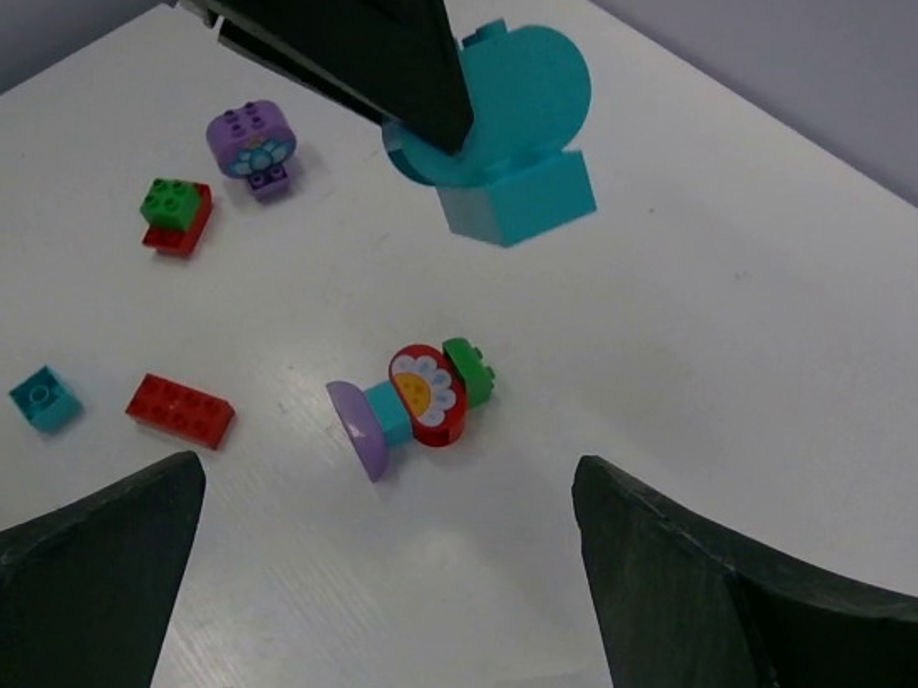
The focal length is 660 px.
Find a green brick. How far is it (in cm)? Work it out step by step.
Location: (170, 206)
Endpoints: (144, 199), (198, 208)
Size in pixels = √((198 − 144)² + (208 − 199)²) = 55 px
Actual size ≈ 3.9 cm
Distance from the camera = focal length × actual size ÷ size in pixels = 660 × 3.9 ÷ 55 = 46.8 cm
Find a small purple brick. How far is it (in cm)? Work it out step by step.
Location: (248, 134)
Endpoints: (214, 156), (285, 121)
Size in pixels = √((285 − 214)² + (156 − 121)²) = 79 px
Actual size ≈ 5.8 cm
Distance from the camera = focal length × actual size ÷ size in pixels = 660 × 5.8 ÷ 79 = 48.5 cm
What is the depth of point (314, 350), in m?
0.465
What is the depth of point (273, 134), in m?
0.487
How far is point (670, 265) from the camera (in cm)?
47.4
